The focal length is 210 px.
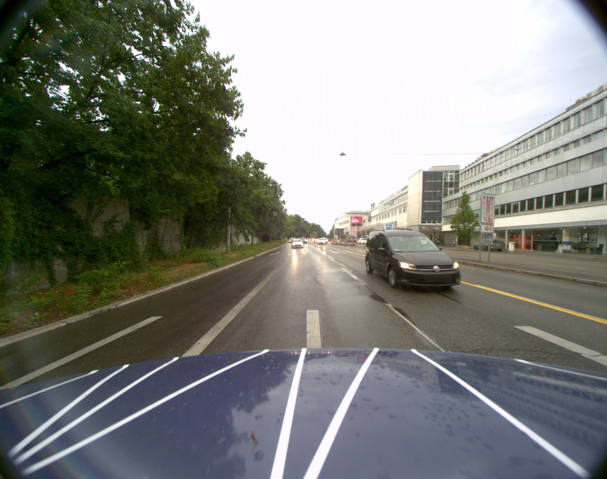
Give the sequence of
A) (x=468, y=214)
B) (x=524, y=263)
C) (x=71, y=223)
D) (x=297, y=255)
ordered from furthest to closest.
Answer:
1. (x=468, y=214)
2. (x=297, y=255)
3. (x=524, y=263)
4. (x=71, y=223)

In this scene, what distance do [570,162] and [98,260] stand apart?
43.0 metres

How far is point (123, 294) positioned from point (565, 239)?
45.2 meters

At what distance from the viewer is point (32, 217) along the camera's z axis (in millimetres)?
6274

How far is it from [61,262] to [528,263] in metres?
23.6

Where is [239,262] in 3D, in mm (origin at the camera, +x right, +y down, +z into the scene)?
(-4576, 1404, 14900)

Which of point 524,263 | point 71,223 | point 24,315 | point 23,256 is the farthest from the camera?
point 524,263

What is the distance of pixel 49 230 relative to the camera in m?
6.91

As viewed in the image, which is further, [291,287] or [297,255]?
[297,255]

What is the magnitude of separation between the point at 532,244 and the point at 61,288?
45656 mm

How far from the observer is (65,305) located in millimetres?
4956

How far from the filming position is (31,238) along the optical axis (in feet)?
20.9

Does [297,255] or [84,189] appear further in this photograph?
[297,255]

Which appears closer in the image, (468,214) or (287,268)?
(287,268)

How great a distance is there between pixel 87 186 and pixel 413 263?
420 inches

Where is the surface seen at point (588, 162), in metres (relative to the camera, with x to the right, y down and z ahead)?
(31.25, -8.79, 23.51)

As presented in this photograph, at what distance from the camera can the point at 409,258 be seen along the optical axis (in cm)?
642

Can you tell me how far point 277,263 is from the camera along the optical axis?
562 inches

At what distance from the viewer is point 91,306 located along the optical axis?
5532 mm

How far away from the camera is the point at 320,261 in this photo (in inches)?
583

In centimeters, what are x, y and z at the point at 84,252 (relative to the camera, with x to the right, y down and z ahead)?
(-781, 39, 754)

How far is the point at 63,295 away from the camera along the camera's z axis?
19.9ft

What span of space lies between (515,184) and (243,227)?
40.0m
